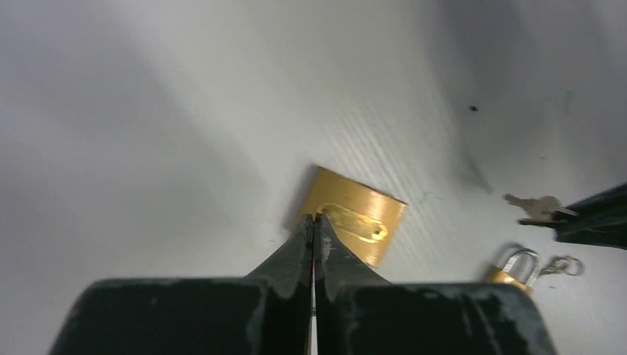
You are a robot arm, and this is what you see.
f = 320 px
Seen from the camera, pixel (21,46) lies at a depth of 7 inches.
From the lens, pixel (589,298) is about 11 inches away.
Pixel (97,212) and pixel (414,268) differ in depth, and the closer of them is pixel (97,212).
The scene depth at pixel (335,203) is 8 inches.
Looking through the camera, pixel (194,133) is about 8 inches away.
Along the camera's viewing axis, pixel (76,129) is 7 inches out.
